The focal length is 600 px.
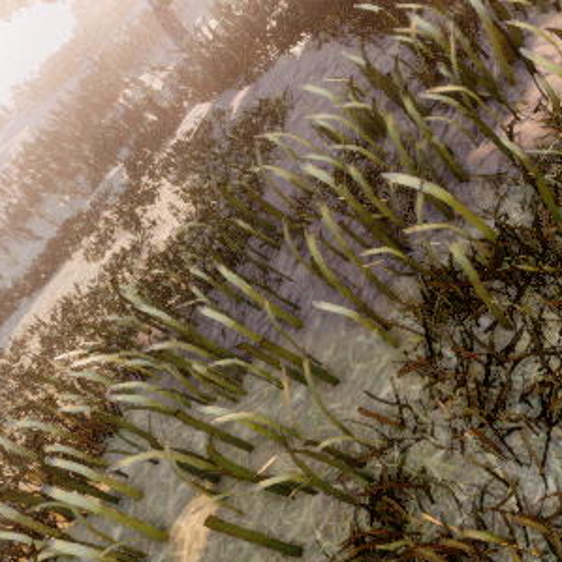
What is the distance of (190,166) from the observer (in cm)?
1397

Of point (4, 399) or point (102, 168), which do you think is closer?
point (4, 399)

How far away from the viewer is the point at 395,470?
3580 millimetres

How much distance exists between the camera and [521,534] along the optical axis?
2.91 metres

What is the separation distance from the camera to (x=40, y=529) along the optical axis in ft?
24.2

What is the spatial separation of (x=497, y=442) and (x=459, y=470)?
0.90 feet

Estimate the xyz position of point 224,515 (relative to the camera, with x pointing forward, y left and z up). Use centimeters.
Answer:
(520, 39, -183)

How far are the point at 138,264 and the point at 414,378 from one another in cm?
920

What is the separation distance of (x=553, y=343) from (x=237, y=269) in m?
5.27

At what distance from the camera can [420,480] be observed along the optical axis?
3.63m

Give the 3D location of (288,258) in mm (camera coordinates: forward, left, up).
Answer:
(7093, -123, 288)

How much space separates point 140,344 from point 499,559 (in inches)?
266

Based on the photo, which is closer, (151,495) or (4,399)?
(151,495)

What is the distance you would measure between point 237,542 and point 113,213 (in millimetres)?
12410

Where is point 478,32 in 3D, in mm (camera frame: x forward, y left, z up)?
(6053, -2145, 2714)

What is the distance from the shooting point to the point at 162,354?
5576 millimetres

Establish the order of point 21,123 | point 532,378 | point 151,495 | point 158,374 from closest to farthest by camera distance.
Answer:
point 532,378 → point 151,495 → point 158,374 → point 21,123

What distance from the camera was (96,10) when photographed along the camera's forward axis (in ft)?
195

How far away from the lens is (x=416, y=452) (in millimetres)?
3776

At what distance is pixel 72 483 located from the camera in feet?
22.1

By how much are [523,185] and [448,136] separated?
1735 millimetres

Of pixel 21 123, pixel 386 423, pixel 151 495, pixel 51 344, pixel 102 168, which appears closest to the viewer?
pixel 386 423
